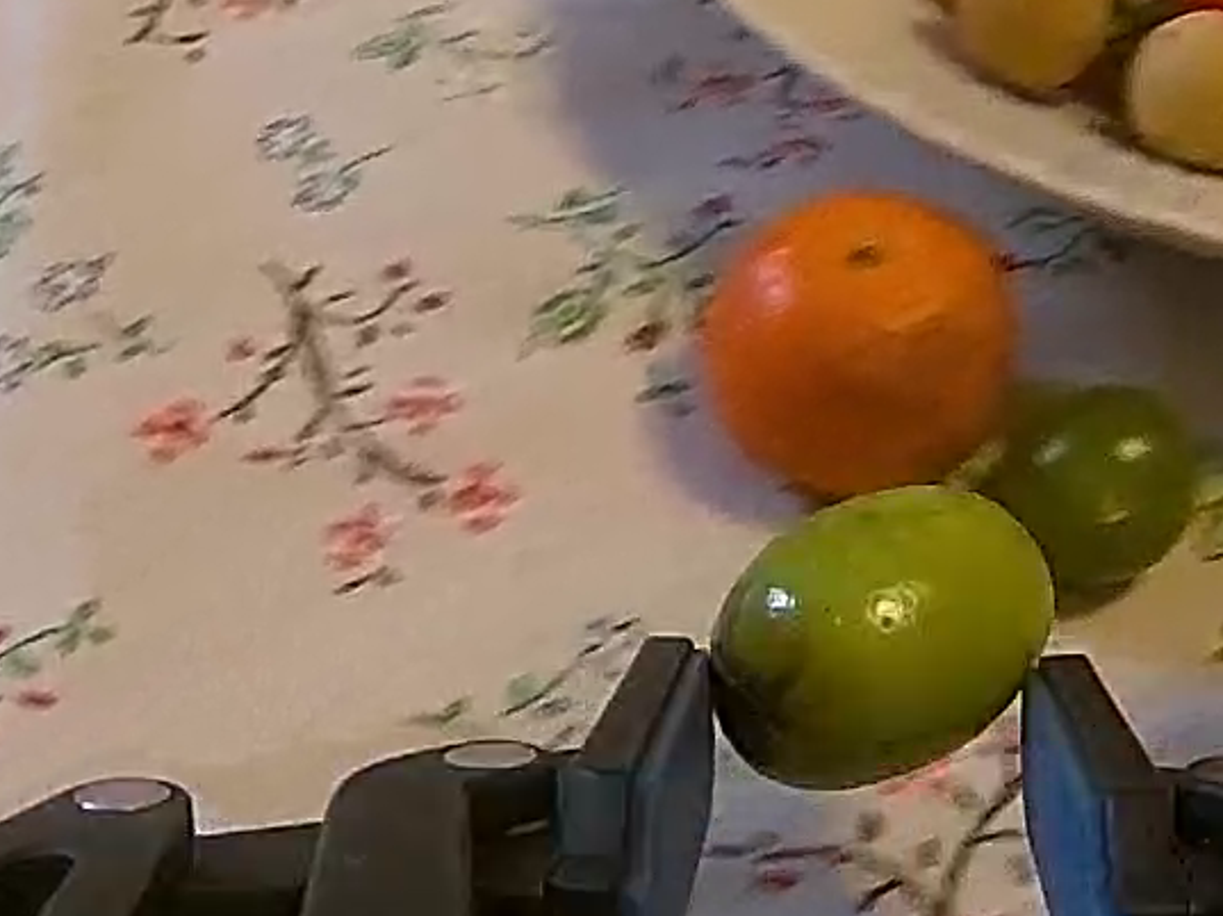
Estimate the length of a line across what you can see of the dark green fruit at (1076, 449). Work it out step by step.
Real span ≈ 2.9 cm
Edge pixels: (1029, 384), (1158, 561)
Span in the image = √((1158 - 1029)² + (561 - 384)²) = 219 px
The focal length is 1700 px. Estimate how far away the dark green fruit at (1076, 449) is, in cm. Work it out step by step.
Distance = focal length · real span / span in the image = 1700 · 2.9 / 219 = 22.5 cm
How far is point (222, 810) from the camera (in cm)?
18.8
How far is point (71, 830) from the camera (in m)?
0.090
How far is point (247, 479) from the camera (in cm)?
22.5
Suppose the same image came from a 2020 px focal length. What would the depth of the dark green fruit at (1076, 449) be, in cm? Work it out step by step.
Distance = focal length · real span / span in the image = 2020 · 2.9 / 219 = 26.7 cm
